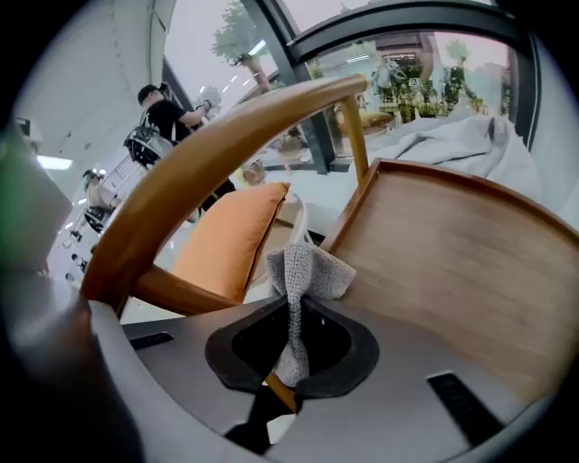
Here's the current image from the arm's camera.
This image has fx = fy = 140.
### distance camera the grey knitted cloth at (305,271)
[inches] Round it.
~4 inches

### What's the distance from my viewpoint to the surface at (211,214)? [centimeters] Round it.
~51 centimeters

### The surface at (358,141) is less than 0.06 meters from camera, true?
no

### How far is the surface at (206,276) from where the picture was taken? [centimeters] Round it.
~34 centimeters

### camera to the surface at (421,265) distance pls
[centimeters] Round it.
~9 centimeters

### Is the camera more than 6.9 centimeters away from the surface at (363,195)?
yes

